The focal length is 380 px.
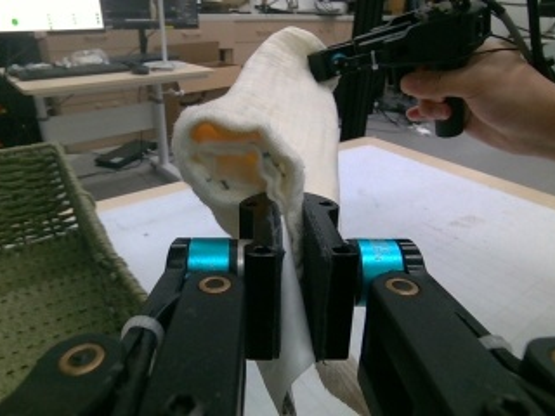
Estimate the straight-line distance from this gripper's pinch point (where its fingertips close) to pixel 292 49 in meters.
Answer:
0.254

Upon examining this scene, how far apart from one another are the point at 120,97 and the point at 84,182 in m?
0.611

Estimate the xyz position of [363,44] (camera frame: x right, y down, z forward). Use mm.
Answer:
(70, -135, 316)

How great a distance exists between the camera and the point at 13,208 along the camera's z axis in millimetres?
392

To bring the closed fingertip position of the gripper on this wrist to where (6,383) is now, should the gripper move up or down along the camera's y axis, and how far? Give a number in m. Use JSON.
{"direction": "down", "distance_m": 0.125}

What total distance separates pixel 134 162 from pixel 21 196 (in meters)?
2.108

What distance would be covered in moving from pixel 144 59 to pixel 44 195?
1599 mm

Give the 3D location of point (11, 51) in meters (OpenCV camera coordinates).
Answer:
(-1.128, -0.666, 1.499)

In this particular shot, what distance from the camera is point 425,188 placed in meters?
0.621

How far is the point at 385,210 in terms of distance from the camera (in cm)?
54.7

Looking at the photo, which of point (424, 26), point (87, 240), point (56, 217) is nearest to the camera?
point (424, 26)

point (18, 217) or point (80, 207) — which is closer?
point (80, 207)

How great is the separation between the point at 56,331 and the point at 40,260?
0.117 meters

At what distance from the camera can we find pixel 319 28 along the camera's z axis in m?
3.310

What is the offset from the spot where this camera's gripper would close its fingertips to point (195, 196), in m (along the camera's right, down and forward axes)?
(-0.125, -0.024, 0.444)

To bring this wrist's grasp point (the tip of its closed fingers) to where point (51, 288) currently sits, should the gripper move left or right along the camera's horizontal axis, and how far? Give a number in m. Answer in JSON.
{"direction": "left", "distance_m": 0.226}

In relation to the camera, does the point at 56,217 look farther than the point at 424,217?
No

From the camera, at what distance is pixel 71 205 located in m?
0.416

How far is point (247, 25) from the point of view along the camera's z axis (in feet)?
9.635

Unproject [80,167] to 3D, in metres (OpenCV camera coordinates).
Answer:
(-1.267, -0.262, 2.322)

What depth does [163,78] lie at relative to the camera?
61.49 inches

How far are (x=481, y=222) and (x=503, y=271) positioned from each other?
0.357 ft

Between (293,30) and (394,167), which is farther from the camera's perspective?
(394,167)

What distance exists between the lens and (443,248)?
0.467 meters

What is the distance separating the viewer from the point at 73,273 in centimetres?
37.8

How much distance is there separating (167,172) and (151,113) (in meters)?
0.338

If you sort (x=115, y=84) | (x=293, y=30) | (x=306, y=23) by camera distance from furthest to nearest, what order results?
(x=306, y=23), (x=115, y=84), (x=293, y=30)
